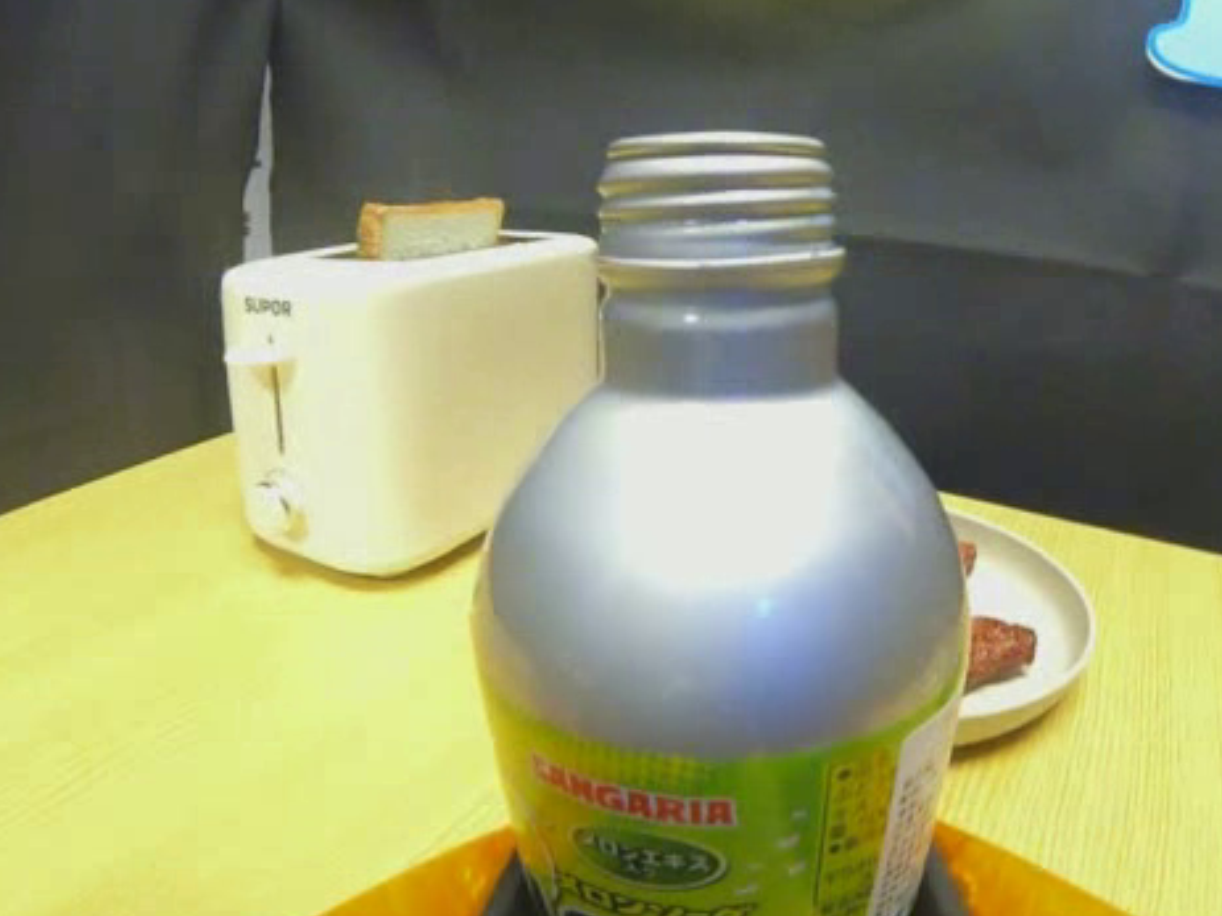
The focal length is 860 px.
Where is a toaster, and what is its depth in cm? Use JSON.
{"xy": [405, 365], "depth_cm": 37.7}
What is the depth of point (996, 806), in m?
0.270
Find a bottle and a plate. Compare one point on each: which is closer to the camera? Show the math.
Bottle: at (721, 563), depth ≈ 8.4 cm
Plate: at (1028, 589), depth ≈ 38.4 cm
Depths: 8.4 < 38.4
Closer: bottle
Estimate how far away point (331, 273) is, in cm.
35.5
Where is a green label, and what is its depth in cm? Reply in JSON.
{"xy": [721, 872], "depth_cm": 9.2}
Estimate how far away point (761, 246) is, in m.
0.084
